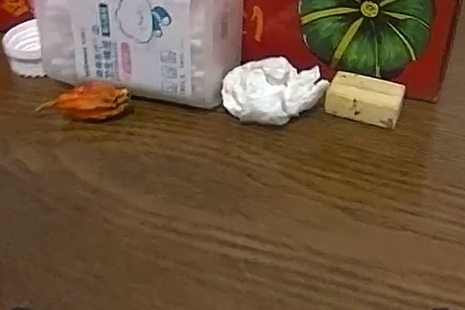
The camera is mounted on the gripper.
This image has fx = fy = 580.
From the lens, the tissue at (268,90) is about 235 mm away.
In the real world, the longest dimension of the tissue at (268,90) is about 43 mm.
